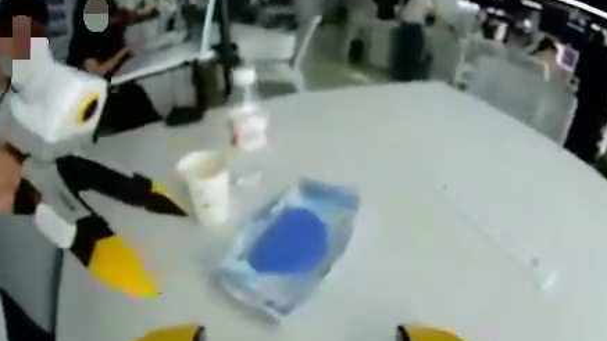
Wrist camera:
(1) Would the bottle go between two walls 0.02 m apart? Yes or no?
Solution: No.
(2) Guess the length of the paper cup.
Solution: 0.097 m or so.
(3) the paper cup how wide
Solution: It measures about 0.050 m.
